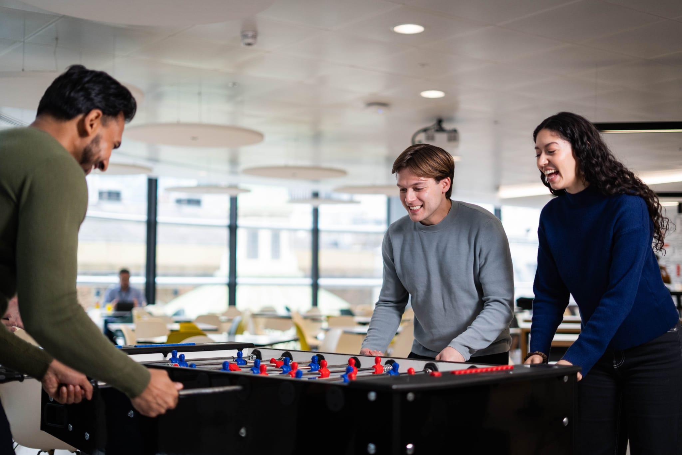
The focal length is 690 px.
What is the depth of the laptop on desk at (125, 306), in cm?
1110.2
